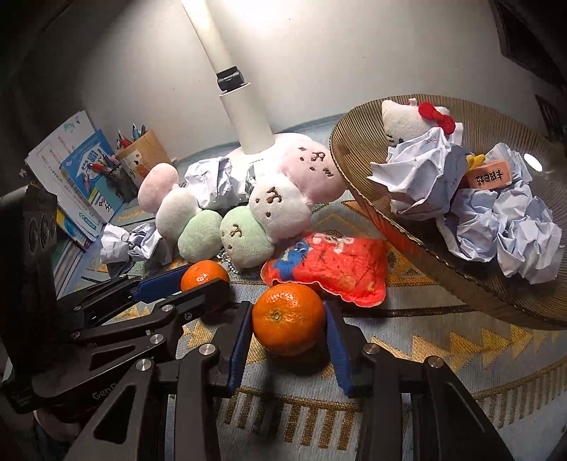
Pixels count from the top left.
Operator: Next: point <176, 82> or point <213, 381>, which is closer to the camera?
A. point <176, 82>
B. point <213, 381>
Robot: B. point <213, 381>
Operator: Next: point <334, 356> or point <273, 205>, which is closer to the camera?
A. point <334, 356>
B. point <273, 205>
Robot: A. point <334, 356>
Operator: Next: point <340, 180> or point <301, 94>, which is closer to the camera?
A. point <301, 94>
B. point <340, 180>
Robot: B. point <340, 180>
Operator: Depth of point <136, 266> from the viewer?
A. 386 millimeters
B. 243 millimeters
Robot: B. 243 millimeters
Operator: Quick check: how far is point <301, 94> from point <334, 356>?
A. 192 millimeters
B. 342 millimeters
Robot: B. 342 millimeters
